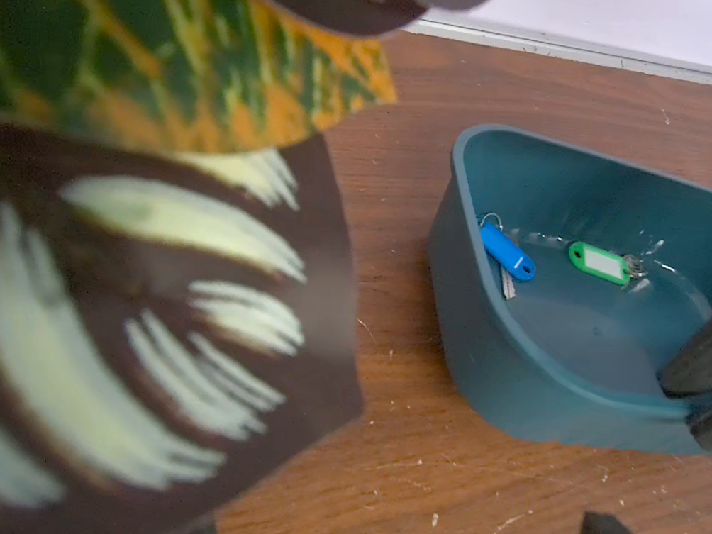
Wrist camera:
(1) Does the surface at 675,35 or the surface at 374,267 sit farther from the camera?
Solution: The surface at 675,35 lies farther out.
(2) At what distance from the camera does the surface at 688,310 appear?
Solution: Roughly 33.2 centimeters.
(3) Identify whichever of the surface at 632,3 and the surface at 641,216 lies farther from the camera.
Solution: the surface at 632,3
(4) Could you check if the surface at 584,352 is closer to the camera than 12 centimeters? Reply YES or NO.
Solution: NO.
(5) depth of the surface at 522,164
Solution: I'd estimate 28.6 centimeters.
